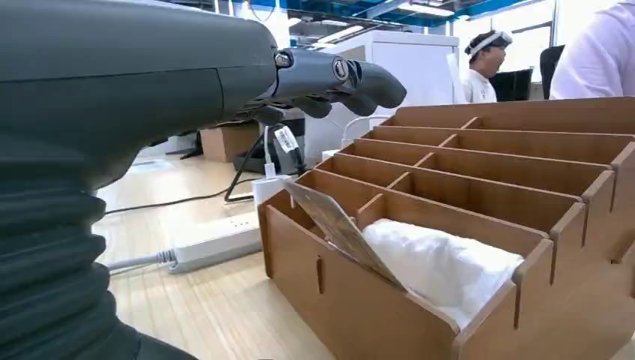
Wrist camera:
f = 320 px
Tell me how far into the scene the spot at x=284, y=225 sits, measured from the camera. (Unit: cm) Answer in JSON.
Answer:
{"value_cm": 23.2}
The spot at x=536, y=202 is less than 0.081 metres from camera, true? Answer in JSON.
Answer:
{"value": false}
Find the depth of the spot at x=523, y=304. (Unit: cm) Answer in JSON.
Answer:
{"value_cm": 11.8}
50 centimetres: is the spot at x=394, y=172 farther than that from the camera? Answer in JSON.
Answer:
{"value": false}
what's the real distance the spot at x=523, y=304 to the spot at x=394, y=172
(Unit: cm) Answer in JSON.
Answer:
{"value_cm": 11.7}
